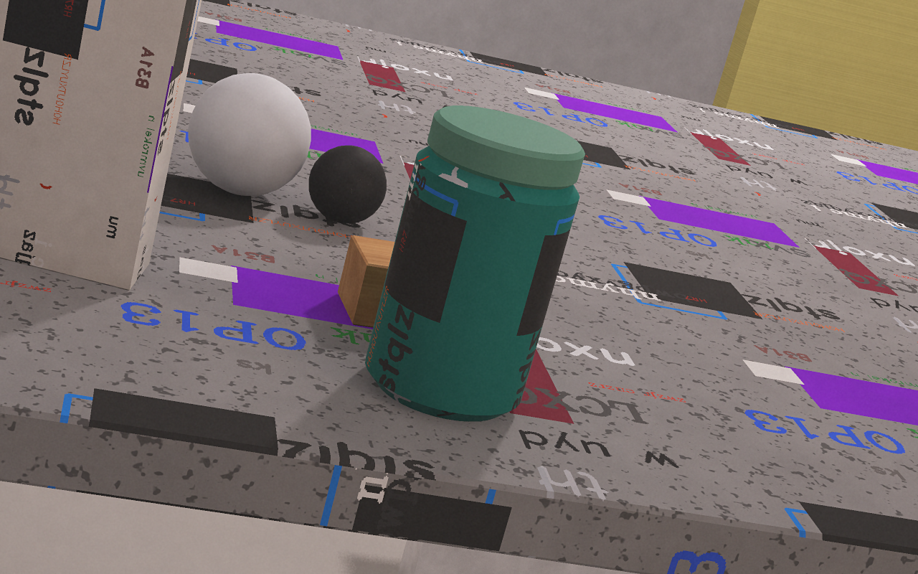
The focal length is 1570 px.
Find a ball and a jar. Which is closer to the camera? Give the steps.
Ball: at (249, 134), depth ≈ 82.6 cm
Jar: at (474, 263), depth ≈ 62.1 cm
Depths: 62.1 < 82.6
Answer: jar
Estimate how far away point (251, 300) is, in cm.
72.0
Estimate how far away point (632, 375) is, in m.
0.753
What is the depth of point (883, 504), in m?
0.681
